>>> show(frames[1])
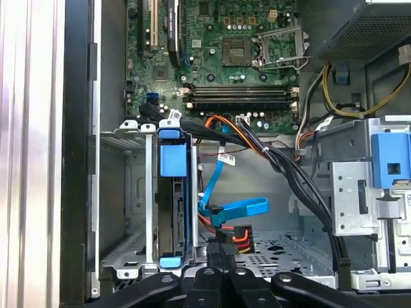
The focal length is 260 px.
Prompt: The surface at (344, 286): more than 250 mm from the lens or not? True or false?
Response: false

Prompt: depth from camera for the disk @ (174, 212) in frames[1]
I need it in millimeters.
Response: 216

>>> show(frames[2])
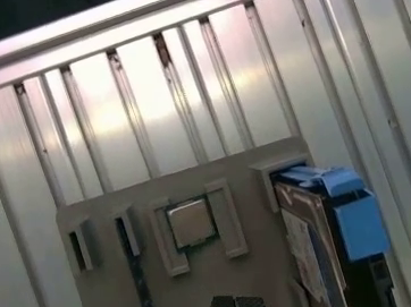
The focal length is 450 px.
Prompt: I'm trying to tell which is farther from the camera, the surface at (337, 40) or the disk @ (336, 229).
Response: surface at (337, 40)

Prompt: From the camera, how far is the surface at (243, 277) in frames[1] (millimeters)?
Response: 108

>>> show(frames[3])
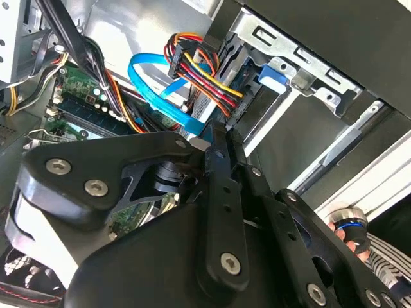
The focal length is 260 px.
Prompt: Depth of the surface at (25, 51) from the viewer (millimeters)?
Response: 211

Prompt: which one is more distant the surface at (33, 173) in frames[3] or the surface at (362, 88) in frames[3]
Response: surface at (362, 88) in frames[3]

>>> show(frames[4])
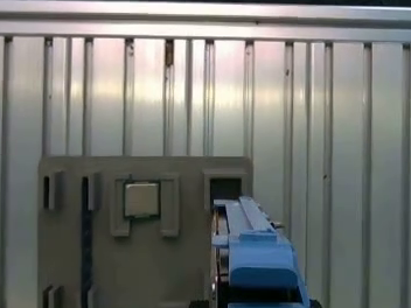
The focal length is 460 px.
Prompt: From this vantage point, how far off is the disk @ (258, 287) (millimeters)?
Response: 120

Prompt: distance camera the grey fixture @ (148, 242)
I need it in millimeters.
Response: 451

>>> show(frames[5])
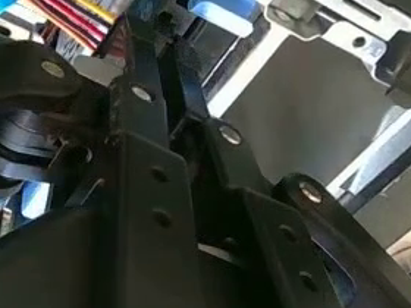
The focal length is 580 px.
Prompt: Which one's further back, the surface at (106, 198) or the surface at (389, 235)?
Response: surface at (389, 235)

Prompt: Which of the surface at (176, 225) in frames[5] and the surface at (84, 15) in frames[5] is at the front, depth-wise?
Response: surface at (176, 225) in frames[5]

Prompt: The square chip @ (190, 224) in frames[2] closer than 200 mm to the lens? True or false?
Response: false

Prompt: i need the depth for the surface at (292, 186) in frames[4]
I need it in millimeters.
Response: 460

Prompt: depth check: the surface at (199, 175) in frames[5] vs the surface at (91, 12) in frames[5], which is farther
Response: surface at (91, 12) in frames[5]

